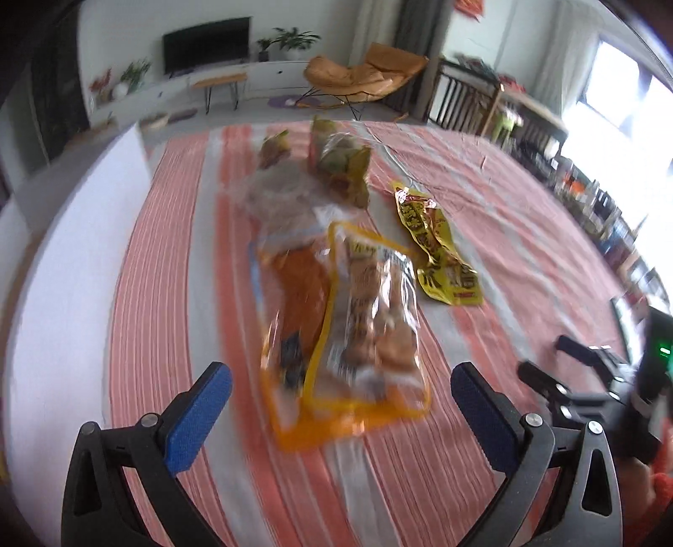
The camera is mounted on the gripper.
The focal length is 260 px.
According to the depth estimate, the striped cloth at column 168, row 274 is 21 cm from the camera.
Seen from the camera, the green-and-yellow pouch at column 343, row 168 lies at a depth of 25 cm.
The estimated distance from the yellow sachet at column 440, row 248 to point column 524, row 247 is 18 cm.
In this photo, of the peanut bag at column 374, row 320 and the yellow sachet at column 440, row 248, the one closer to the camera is the peanut bag.
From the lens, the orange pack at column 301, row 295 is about 20 cm away.
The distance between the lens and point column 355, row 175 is 25 cm.
